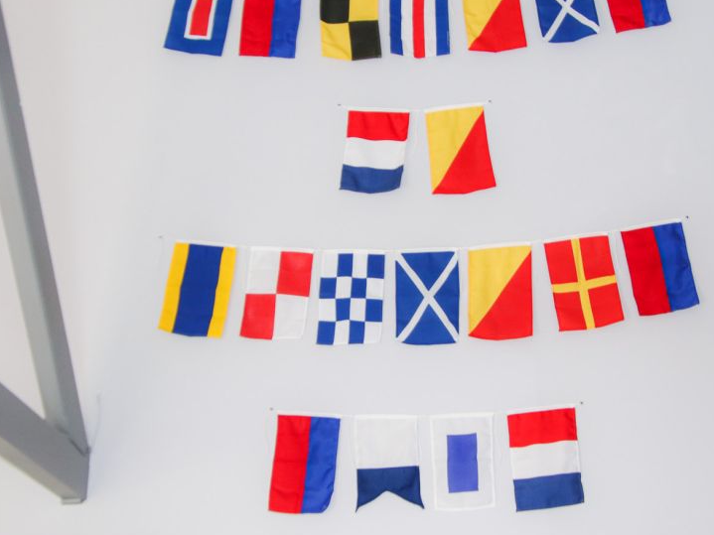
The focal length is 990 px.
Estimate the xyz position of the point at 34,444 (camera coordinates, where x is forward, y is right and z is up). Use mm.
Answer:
(2921, -918, -505)

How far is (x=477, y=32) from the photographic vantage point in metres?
3.42

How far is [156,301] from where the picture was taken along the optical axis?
337 cm

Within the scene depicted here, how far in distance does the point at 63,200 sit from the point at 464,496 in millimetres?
1677

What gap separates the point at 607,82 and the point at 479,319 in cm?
94

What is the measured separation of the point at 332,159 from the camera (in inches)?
134

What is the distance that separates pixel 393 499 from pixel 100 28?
1.94 metres

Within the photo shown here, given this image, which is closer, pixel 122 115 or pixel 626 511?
pixel 626 511

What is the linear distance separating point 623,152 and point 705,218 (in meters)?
0.35

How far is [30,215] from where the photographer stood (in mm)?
3041

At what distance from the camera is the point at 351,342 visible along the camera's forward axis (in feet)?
10.6

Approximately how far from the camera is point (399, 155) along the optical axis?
334 cm

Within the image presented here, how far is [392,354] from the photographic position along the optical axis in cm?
322

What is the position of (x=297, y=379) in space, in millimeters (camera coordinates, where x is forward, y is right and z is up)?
(3238, -190, -362)

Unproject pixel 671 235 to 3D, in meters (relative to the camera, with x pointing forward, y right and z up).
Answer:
(3.14, 1.02, 0.10)

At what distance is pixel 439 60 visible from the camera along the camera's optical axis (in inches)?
136

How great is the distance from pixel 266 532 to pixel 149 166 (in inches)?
51.1

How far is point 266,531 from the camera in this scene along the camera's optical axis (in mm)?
3122

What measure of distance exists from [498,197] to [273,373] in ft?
3.09
